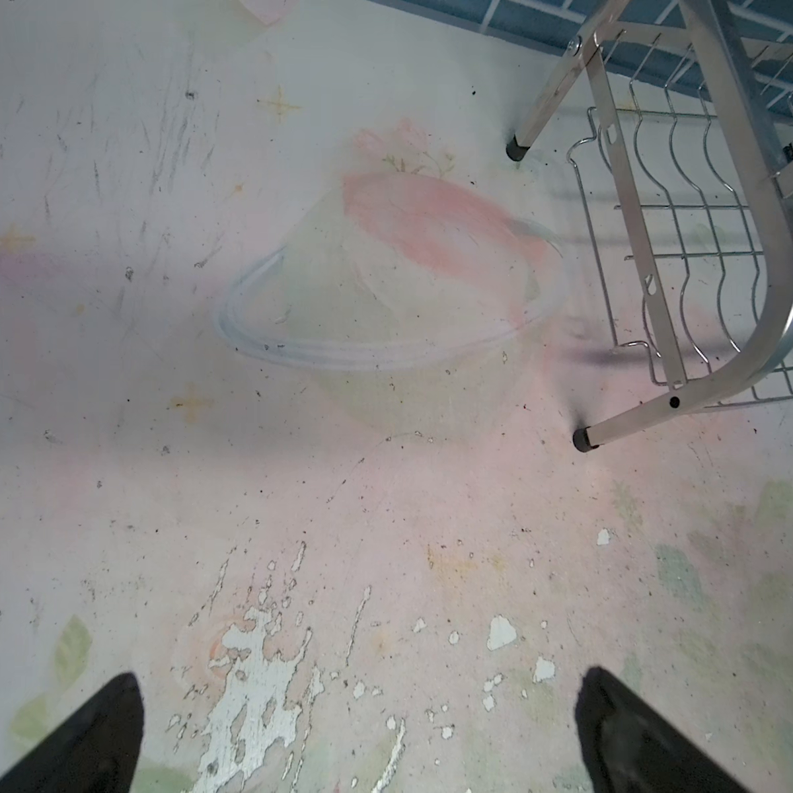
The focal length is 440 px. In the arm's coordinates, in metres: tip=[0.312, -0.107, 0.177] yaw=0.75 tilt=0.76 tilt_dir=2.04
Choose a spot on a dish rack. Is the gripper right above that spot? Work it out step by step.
Dish rack: pixel (786, 312)
Spot straight below the gripper: (284, 597)
Error right in the picture ≈ 0.193 m
Error up in the picture ≈ 0.116 m
Picture right, in the arm's axes = (cos(yaw), sin(yaw)) = (cos(0.75), sin(0.75)) = (0.732, 0.682)
Picture up, in the arm's axes = (-sin(yaw), cos(yaw)) = (-0.682, 0.732)
Move = error right * picture right + error up * picture up = 0.193 * (0.732, 0.682) + 0.116 * (-0.682, 0.732) = (0.062, 0.217) m
Goal = tip + move = (0.312, -0.107) + (0.062, 0.217) = (0.374, 0.110) m
Distance to move = sqrt(0.062^2 + 0.217^2) = 0.226 m
Lined up (within 0.02 m)? 0.226 >= 0.02, so no
